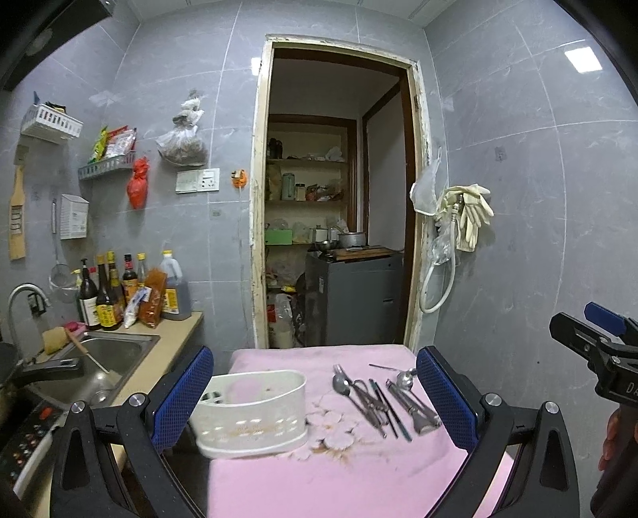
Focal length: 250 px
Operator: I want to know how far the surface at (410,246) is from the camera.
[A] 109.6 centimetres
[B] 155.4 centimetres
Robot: A
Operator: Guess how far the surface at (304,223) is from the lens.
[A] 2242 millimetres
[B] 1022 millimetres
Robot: A
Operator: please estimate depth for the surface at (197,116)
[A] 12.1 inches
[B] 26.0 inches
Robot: B
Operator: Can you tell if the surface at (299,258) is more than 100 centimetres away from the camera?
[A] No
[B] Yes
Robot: B
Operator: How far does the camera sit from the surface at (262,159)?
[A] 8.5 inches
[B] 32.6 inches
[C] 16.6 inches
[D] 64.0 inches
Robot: B
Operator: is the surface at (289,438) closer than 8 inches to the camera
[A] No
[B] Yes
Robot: A
